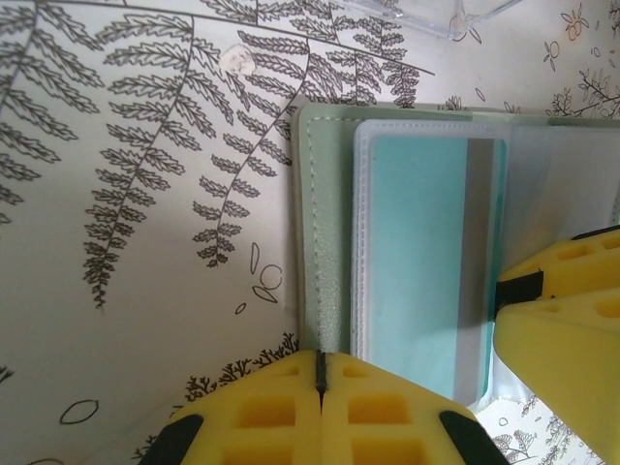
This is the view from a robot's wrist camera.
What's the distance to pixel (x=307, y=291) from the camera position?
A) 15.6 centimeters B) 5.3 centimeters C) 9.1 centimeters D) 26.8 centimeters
C

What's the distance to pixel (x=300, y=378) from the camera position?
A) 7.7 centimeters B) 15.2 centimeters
A

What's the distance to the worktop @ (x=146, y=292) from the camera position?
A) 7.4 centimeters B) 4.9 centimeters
A

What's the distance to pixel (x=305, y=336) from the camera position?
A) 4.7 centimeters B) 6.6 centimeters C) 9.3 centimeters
C

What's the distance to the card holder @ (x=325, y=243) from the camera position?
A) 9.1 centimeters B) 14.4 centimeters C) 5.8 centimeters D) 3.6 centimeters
A

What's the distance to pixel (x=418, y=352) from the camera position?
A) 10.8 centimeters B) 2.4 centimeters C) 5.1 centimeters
A

